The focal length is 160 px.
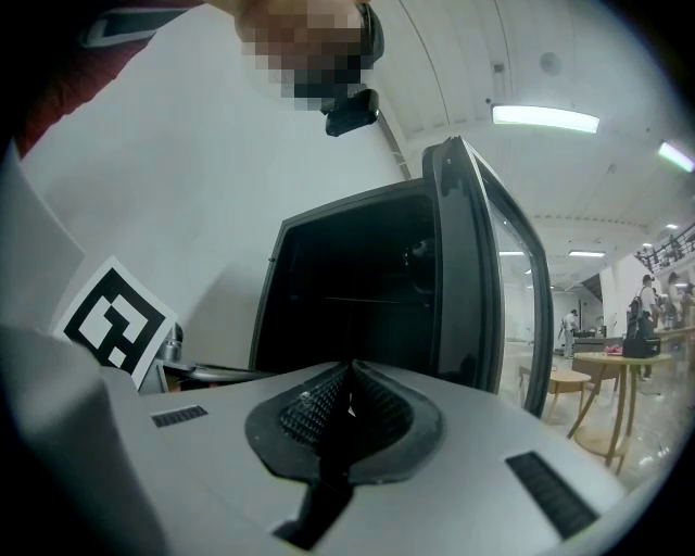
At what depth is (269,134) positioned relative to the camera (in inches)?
23.30

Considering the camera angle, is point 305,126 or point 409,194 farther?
point 305,126

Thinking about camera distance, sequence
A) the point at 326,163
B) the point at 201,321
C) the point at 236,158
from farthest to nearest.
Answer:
the point at 326,163
the point at 236,158
the point at 201,321

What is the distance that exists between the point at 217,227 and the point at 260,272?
0.704 feet

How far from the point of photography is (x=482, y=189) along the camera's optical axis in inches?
5.14

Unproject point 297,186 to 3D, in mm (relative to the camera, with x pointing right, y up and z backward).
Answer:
(-268, 463, -762)

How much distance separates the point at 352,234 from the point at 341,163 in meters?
1.083

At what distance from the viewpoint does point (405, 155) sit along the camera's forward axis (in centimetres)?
226.1

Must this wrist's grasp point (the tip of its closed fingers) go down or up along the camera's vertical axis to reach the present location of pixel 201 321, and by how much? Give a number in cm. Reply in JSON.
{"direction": "down", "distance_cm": 8.0}

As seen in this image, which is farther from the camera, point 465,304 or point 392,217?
point 392,217

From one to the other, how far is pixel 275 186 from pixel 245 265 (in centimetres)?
39.0

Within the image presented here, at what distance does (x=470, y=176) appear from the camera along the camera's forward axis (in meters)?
0.137

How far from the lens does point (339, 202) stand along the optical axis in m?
0.314

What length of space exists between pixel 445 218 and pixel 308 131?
112.5 cm

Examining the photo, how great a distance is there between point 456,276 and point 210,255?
604 mm

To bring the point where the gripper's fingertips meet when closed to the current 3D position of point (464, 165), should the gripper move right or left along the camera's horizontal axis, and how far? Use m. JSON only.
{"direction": "right", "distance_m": 0.140}

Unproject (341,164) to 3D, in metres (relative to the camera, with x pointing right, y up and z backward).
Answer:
(-0.057, 0.860, -1.119)

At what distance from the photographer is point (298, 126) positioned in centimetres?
74.0

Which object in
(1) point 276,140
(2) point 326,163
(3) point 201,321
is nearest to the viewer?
(3) point 201,321

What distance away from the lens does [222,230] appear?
17.87 inches

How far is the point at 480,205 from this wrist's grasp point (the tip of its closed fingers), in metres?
0.181

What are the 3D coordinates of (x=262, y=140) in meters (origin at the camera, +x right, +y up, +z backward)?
(-0.393, 0.614, -0.565)

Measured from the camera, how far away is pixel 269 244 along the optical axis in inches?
24.10

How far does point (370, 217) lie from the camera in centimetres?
30.7

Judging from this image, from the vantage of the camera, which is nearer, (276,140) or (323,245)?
(323,245)

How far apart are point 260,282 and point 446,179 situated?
613 millimetres

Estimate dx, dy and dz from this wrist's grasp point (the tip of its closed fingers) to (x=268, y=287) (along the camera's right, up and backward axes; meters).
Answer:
(-0.194, 0.025, -0.280)
